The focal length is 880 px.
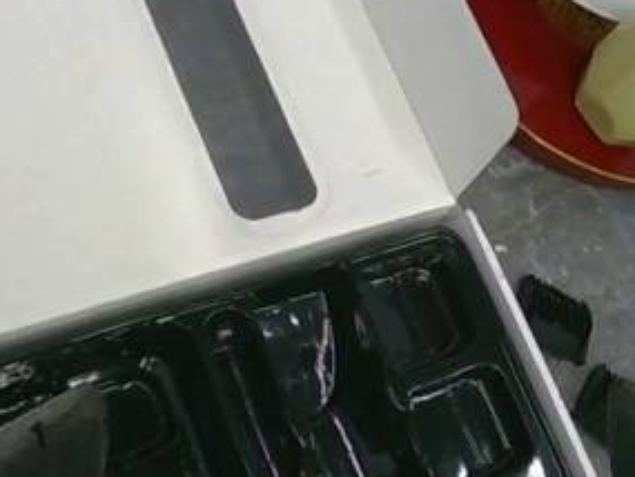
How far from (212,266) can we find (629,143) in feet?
1.05

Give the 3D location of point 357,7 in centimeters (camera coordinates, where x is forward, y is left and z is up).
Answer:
(46.2, -2.1, 11.9)

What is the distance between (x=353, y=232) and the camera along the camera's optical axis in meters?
0.41

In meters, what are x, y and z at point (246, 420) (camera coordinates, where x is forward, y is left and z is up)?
(0.367, 0.030, -0.077)

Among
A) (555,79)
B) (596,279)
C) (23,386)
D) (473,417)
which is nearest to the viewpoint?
(23,386)

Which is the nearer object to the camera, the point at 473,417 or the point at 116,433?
the point at 116,433

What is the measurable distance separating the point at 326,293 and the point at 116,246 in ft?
0.33

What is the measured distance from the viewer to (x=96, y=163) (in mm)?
373

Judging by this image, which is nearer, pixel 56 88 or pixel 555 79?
pixel 56 88

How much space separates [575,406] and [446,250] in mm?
137

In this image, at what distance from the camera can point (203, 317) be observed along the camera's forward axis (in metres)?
0.38

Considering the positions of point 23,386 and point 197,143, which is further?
point 197,143

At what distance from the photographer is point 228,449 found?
0.36 meters

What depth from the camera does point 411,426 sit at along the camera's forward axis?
1.300ft

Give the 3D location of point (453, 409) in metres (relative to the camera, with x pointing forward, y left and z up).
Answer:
(0.409, -0.065, -0.081)

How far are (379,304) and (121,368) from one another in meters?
0.13

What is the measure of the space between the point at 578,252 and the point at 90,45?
1.023 feet

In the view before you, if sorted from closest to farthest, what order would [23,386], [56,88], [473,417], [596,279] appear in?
[23,386]
[56,88]
[473,417]
[596,279]

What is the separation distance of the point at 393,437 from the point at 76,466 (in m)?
0.27

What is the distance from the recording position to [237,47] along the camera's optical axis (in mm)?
424

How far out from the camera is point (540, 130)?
55.3 cm

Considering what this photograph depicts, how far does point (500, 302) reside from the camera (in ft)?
1.40

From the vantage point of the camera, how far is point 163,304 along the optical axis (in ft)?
1.23
